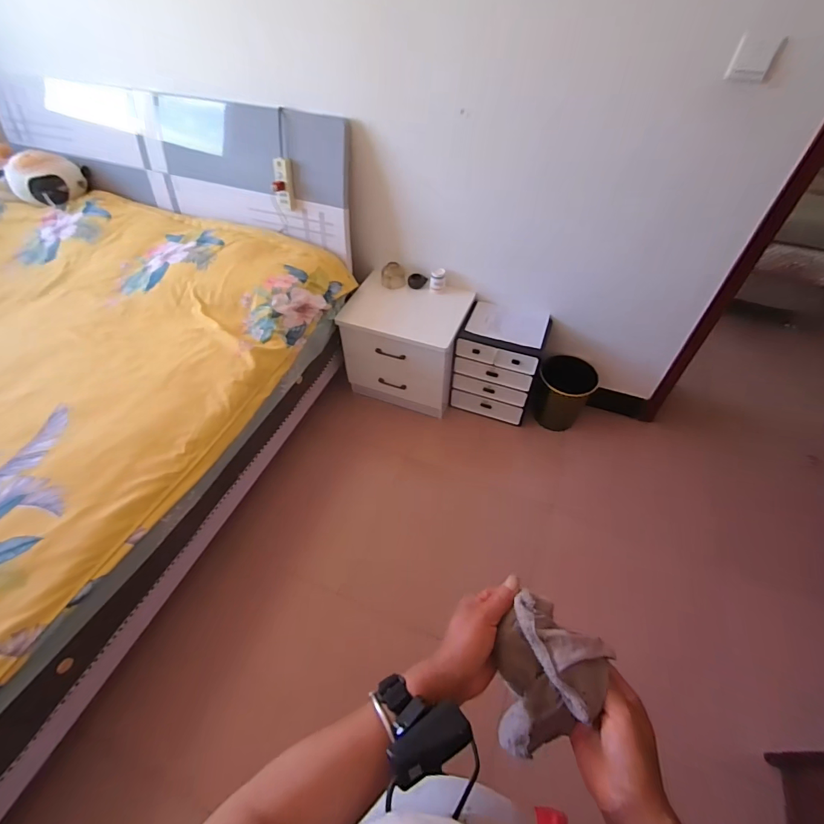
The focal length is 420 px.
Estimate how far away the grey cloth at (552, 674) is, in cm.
43.5
